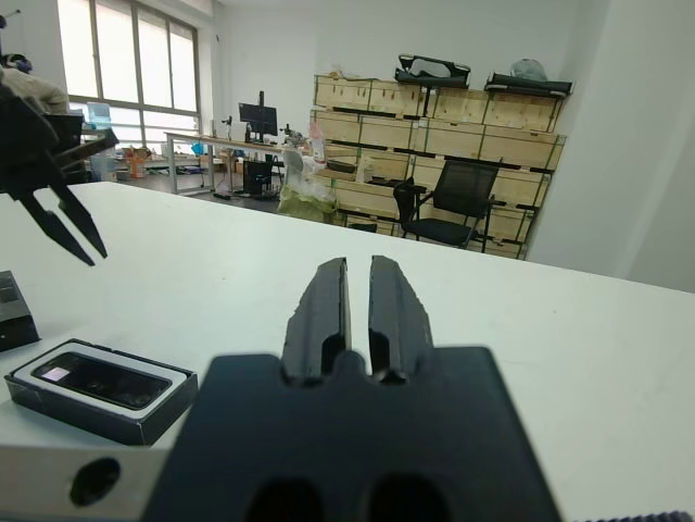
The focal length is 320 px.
Q1. Does the spot at (169, 275) lie beyond 0.52 m of the camera? Write 1 for yes and 0 for no.
A1. 0

Q2. If I'm looking through this camera, how far away is the spot at (357, 125)?
A2. 2.73 m.

Q3. How much is the distance from the spot at (542, 150) to the spot at (110, 67)?
A3. 4.49 m.

Q4. Between the spot at (617, 154) and the spot at (546, 106), which is nearer the lens?
A4. The spot at (617, 154).

Q5. How far does the camera sit from the spot at (646, 154)?
A5. 1.98 m.

Q6. depth from camera for the spot at (542, 150)
A6. 2.29 m.

